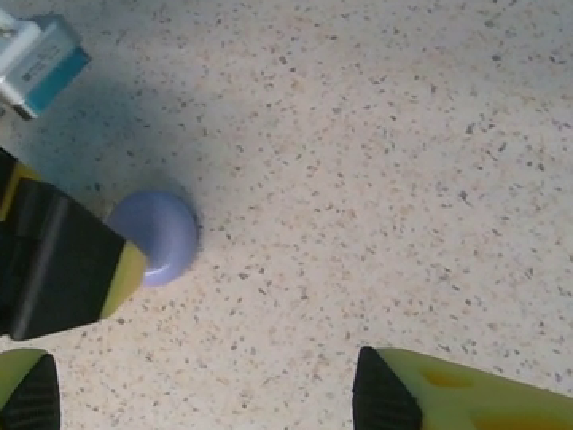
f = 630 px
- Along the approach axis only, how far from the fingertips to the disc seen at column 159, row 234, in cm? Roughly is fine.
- Around 19 centimeters.
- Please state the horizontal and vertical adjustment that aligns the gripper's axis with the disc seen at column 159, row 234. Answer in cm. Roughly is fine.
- Left 2 centimeters, down 10 centimeters.
